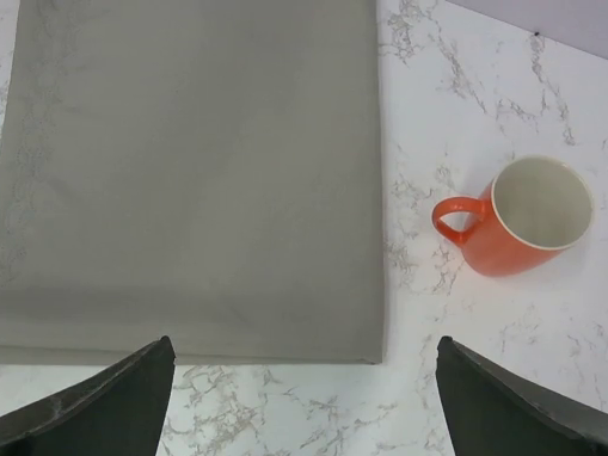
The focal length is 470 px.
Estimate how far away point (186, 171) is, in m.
0.46
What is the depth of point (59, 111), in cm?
47.0
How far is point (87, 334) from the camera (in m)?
0.40
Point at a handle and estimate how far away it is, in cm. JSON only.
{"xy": [456, 203], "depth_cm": 37.4}
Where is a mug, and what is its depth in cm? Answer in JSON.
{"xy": [533, 211], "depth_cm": 42.2}
